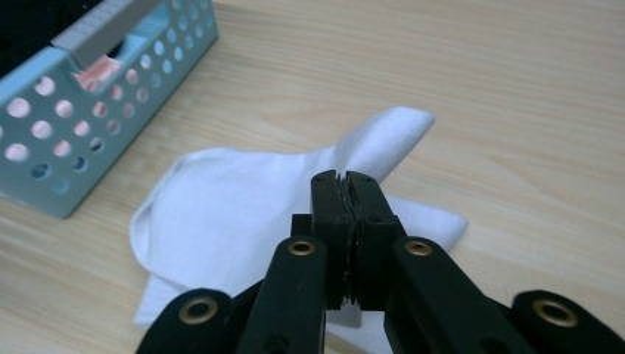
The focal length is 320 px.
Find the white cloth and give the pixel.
(x=243, y=214)
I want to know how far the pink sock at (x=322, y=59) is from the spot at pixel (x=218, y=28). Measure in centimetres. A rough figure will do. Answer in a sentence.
The camera can't see the pink sock from here.
